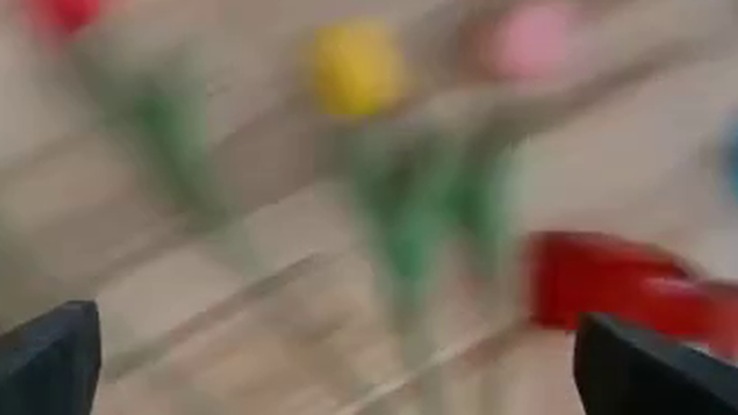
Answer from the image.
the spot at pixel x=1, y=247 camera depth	299 millimeters.
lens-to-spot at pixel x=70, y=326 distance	90 millimeters.
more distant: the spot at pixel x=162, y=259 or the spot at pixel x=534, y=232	The spot at pixel x=534, y=232.
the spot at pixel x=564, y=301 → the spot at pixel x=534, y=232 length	40 millimeters.
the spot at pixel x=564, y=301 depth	404 millimeters.
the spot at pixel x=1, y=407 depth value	70 millimeters.
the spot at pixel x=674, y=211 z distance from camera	442 millimeters.
